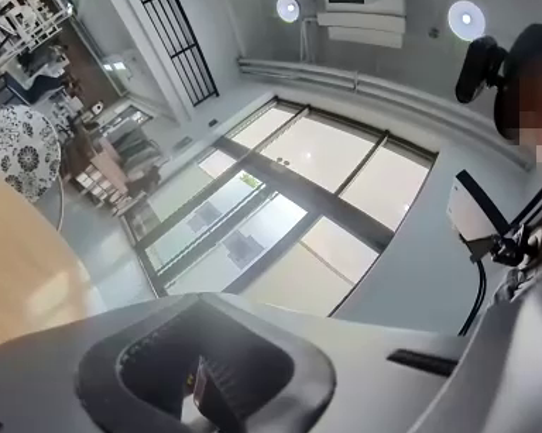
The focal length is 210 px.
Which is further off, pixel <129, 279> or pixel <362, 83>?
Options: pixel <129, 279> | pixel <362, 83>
pixel <362, 83>
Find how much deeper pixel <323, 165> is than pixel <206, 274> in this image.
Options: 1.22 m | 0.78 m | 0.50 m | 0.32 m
0.78 m
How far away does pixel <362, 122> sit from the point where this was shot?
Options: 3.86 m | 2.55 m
3.86 m
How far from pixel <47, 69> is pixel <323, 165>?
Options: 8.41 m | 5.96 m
5.96 m
